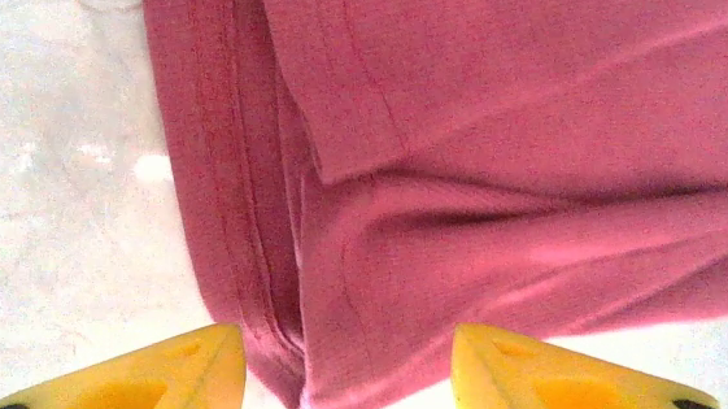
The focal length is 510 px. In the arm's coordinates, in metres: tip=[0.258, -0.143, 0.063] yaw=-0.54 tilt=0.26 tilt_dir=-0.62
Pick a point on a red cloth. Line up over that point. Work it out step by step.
Red cloth: pixel (462, 87)
Spot straight below the gripper: (308, 237)
Error right in the picture ≈ 0.040 m
Error up in the picture ≈ 0.032 m
Picture right, in the arm's axes = (cos(yaw), sin(yaw)) = (cos(-0.54), sin(-0.54)) = (0.858, -0.514)
Picture up, in the arm's axes = (-sin(yaw), cos(yaw)) = (0.514, 0.858)
Move = error right · picture right + error up · picture up = 0.040 · (0.858, -0.514) + 0.032 · (0.514, 0.858) = (0.051, 0.007) m
New position = tip + move = (0.258, -0.143) + (0.051, 0.007) = (0.309, -0.136) m
Distance to move = √(0.051² + 0.007²) = 0.051 m
Lined up already (within 0.02 m)? 0.051 ≥ 0.02, so no
